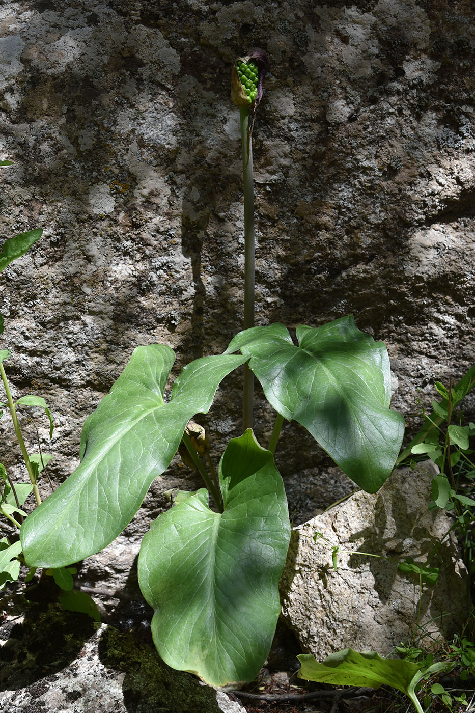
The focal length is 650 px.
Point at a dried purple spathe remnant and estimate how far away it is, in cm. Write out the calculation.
Position in the image: (236, 82)
Opposite edges: (240, 105), (258, 48)
Apparent size = √((258 - 240)² + (105 - 48)²) = 60 px
True size ≈ 4.8 cm
Distance from the camera = focal length · true size / apparent size = 650 · 4.8 / 60 = 52.0 cm
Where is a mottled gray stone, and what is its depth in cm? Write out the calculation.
Position in the image: (372, 579)
Opposite edges: (295, 631), (448, 517)
Apparent size = √((448 - 295)² + (631 - 517)²) = 191 px
True size ≈ 15.8 cm
Distance from the camera = focal length · true size / apparent size = 650 · 15.8 / 191 = 53.8 cm
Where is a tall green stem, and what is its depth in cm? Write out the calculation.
Position in the image: (247, 258)
Opposite edges: (245, 107), (250, 426)
Apparent size = √((250 - 245)² + (426 - 107)²) = 319 px
True size ≈ 26.9 cm
Distance from the camera = focal length · true size / apparent size = 650 · 26.9 / 319 = 54.8 cm
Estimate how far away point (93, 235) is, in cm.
56.7
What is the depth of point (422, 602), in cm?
52.6
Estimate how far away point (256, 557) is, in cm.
43.2
